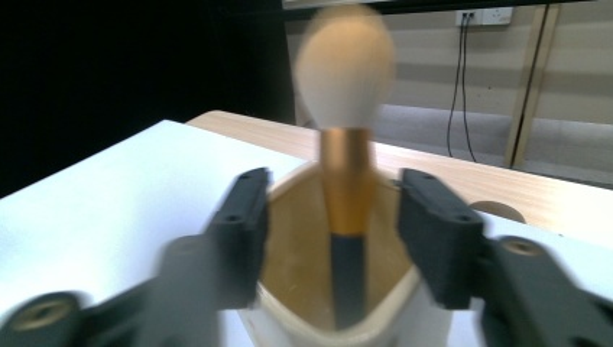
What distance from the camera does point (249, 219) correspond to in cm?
7.6

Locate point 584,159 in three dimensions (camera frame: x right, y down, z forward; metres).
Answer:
(1.044, -0.048, 1.167)

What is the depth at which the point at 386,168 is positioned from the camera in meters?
0.371

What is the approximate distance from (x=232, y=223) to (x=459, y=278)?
2.10 inches

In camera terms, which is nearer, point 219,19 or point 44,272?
point 44,272

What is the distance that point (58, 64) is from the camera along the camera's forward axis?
32.35 inches

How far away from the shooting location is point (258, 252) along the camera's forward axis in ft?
0.269

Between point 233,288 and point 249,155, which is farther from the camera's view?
point 249,155

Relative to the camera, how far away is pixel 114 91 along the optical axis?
93.5 cm

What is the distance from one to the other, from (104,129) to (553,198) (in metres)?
1.071

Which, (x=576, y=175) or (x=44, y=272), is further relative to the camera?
(x=576, y=175)

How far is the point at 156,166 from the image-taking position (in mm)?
434

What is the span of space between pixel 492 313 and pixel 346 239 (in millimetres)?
68

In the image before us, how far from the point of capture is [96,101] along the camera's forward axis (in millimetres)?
907

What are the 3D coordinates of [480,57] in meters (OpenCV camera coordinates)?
(0.645, -0.427, 1.152)

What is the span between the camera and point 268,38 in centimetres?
123.6

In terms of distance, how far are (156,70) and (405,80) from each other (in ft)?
3.229

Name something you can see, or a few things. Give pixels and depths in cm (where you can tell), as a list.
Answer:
- cup [326,321]
- makeup brush [346,145]: 11.7 cm
